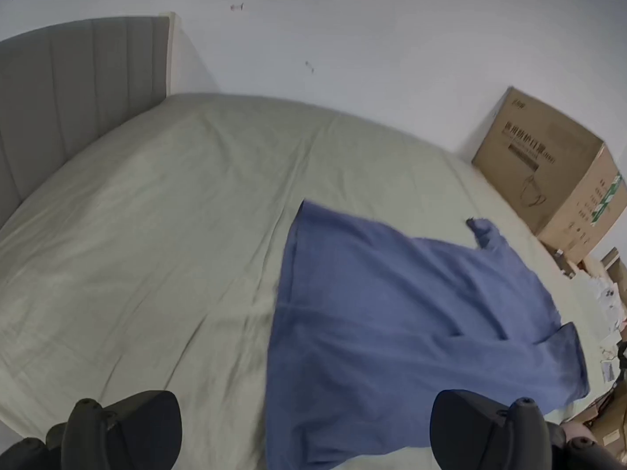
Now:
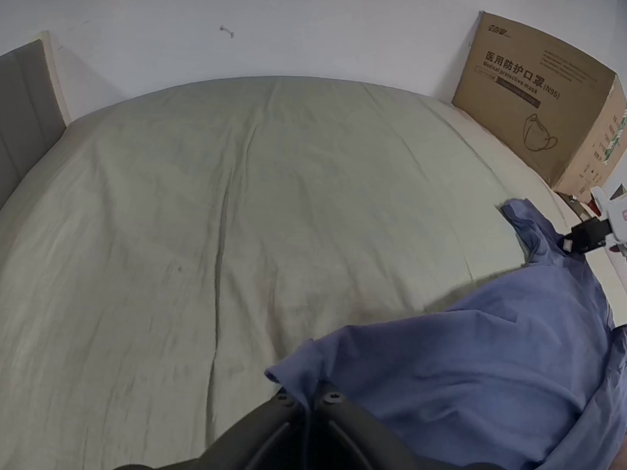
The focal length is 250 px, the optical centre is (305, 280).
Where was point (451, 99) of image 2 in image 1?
[470, 159]
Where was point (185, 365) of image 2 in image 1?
[268, 216]
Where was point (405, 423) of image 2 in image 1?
[371, 267]
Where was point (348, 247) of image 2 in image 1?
[358, 203]
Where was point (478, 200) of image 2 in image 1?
[450, 213]
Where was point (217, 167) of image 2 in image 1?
[294, 152]
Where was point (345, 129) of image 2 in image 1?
[375, 155]
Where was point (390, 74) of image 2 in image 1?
[423, 128]
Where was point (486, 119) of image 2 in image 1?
[494, 177]
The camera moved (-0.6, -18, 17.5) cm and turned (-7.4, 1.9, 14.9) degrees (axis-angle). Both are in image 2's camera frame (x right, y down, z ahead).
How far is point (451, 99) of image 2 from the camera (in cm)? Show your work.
Same point in image 1: (470, 159)
Lens distortion: too large to triangulate
Depth: about 78.7 cm
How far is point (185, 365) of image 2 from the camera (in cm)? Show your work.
Same point in image 1: (268, 216)
Lens distortion: too large to triangulate
Depth: about 16.3 cm
